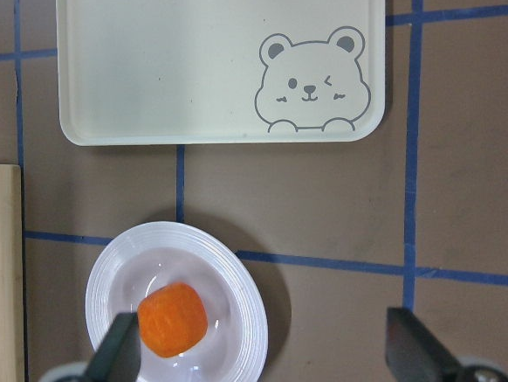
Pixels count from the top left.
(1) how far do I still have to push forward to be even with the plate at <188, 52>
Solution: 30.8 centimetres.
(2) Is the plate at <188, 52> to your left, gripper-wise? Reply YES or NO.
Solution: YES.
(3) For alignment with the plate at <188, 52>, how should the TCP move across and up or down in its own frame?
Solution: 6.0 centimetres left, then 16.5 centimetres up.
